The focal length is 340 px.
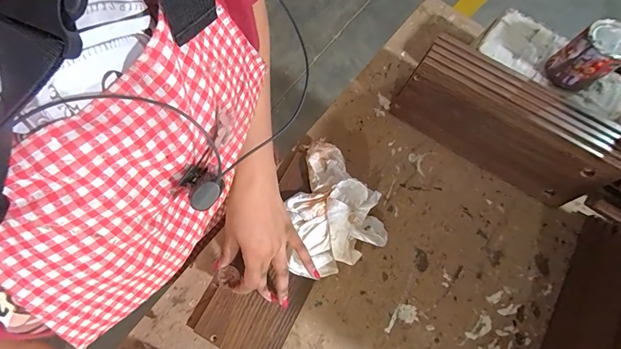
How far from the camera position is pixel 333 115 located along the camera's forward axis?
0.596 meters

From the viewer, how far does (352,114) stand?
598mm

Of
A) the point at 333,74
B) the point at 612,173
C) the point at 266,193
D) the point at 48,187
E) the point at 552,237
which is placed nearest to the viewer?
the point at 48,187

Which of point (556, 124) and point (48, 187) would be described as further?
point (556, 124)

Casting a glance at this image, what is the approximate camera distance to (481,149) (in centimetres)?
56.6

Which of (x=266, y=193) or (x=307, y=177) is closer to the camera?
(x=266, y=193)

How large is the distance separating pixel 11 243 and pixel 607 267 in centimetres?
69.7

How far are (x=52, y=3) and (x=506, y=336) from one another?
0.630 m

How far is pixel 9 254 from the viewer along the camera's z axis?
175mm

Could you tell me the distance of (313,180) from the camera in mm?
522

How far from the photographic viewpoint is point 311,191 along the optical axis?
521 mm

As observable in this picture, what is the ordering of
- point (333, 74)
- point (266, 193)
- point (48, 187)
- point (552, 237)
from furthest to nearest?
point (333, 74), point (552, 237), point (266, 193), point (48, 187)

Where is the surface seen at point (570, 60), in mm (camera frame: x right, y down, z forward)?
(358, -159, 516)

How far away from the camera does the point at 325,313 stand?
1.626ft

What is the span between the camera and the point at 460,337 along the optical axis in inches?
20.27

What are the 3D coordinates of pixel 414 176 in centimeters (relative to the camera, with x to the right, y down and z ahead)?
(16.6, 0.3, 57.9)

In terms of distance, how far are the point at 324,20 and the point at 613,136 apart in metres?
1.610

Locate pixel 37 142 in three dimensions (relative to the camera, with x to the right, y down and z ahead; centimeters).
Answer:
(-14.0, -1.7, 16.4)

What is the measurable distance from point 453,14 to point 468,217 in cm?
39.1

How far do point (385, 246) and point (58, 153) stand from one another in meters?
0.458

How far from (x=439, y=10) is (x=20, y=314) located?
0.766 metres

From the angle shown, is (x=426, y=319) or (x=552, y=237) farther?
(x=552, y=237)

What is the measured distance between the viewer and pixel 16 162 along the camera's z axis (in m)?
0.164
